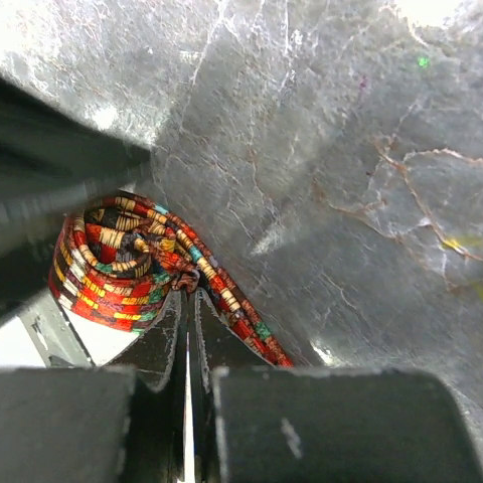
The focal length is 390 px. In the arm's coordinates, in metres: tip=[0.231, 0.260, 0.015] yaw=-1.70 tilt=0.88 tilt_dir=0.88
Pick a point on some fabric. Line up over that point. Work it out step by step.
Fabric: at (124, 252)
Spot straight below the gripper: (205, 288)
Error right in the image: about -0.017 m
Error up in the image: about 0.019 m
Image right, in the arm's axes = (cos(yaw), sin(yaw)) = (cos(-1.70), sin(-1.70)) = (-0.129, -0.992)
Image up, in the arm's axes = (-sin(yaw), cos(yaw)) = (0.992, -0.129)
Move = error right * image right + error up * image up = -0.017 * (-0.129, -0.992) + 0.019 * (0.992, -0.129) = (0.021, 0.014) m
New position = tip + move = (0.231, 0.260) + (0.021, 0.014) = (0.252, 0.274) m
Distance to move = sqrt(0.021^2 + 0.014^2) = 0.025 m
Lined up already (within 0.02 m)? 0.025 >= 0.02, so no
